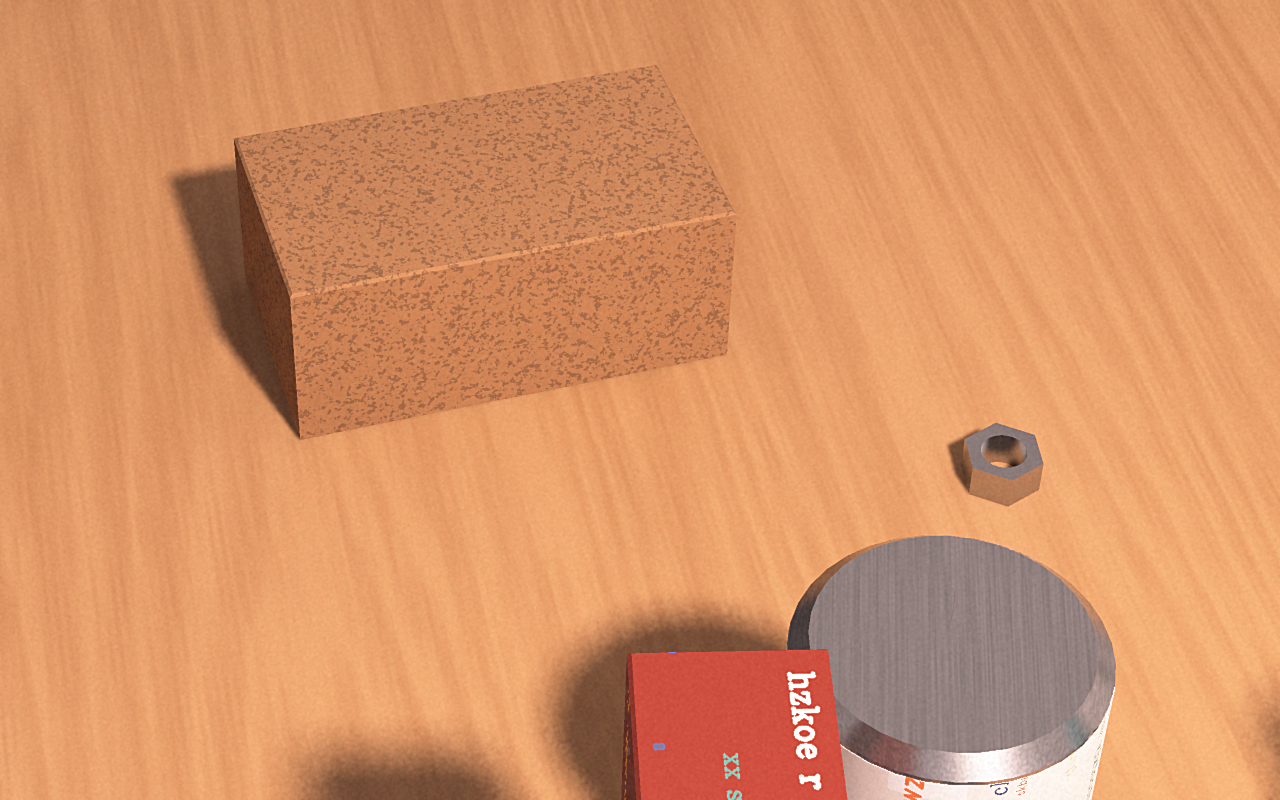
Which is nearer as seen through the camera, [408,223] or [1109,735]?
[1109,735]

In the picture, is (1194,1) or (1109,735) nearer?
(1109,735)

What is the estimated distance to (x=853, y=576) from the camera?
0.600 metres

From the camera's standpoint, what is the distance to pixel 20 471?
786 mm

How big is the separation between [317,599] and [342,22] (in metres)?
0.248

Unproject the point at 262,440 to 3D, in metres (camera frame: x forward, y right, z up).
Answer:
(0.797, -0.102, -0.011)

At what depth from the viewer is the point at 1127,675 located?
74.5 centimetres

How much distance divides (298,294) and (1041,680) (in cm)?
26.0

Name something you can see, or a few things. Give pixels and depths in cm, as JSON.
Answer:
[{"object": "box", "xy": [483, 248], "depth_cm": 77.6}]

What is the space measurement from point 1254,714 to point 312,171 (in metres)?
0.287

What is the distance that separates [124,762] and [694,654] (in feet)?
0.756

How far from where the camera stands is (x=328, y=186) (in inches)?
31.22

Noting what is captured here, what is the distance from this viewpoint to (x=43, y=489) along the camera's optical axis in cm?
78.1

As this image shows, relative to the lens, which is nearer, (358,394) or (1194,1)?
(358,394)

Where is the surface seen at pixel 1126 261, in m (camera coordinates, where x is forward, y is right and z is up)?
(0.861, 0.142, 0.041)

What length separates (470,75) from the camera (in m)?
0.917

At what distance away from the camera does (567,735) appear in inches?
28.54

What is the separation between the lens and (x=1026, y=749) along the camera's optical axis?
569 millimetres
